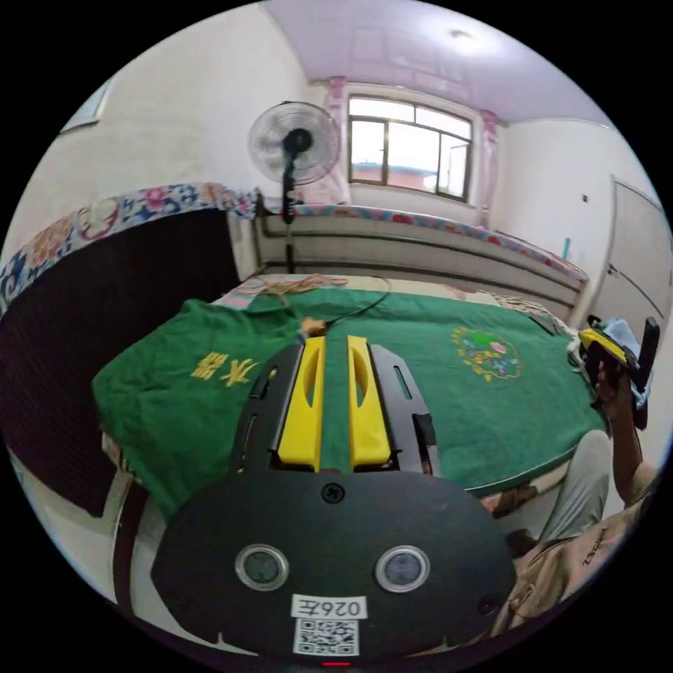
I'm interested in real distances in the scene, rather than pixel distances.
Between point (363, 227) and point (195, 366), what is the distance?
4.232ft

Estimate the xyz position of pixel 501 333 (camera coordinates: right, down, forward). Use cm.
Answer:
(61.8, -3.7, 59.7)

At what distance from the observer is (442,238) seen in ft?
3.914

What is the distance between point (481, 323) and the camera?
0.650 metres

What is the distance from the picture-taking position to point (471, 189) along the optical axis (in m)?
2.321

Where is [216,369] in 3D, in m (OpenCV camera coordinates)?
(-0.268, 0.058, 0.378)

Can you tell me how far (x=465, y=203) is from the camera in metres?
2.489

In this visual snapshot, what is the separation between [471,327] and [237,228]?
1.432m

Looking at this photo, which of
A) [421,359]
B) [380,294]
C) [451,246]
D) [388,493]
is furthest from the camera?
[451,246]

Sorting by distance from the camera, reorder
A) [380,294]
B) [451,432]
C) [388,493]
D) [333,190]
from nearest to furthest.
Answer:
[388,493], [451,432], [380,294], [333,190]

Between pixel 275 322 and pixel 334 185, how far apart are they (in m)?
2.190

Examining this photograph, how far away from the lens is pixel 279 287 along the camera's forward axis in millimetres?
810

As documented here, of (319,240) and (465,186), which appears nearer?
(319,240)

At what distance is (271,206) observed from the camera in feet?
3.851

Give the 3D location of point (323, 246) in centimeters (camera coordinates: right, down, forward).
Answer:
(-11.4, -69.7, 132.0)

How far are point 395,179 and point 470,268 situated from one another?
236.7cm

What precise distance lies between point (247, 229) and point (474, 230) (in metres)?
1.660

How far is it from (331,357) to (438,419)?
292 mm

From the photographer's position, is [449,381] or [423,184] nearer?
[449,381]

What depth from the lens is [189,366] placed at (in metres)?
0.370

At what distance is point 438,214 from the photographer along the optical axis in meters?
2.607

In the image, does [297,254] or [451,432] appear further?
[297,254]

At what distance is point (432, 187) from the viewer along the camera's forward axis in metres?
2.470
